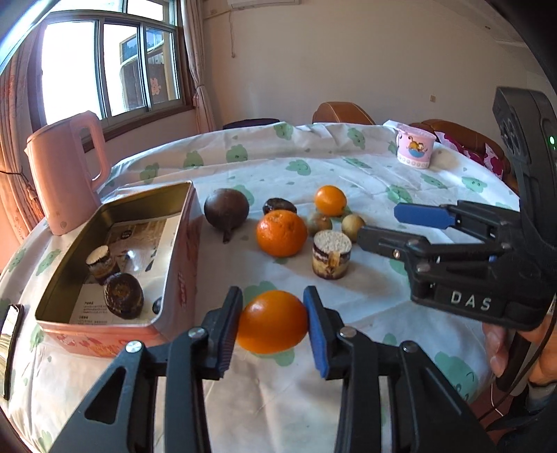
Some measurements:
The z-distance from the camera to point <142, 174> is 37.2 cm.
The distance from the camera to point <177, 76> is 157.7 cm.
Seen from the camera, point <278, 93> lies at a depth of 207.4 cm.
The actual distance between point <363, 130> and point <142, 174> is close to 52.7 cm.
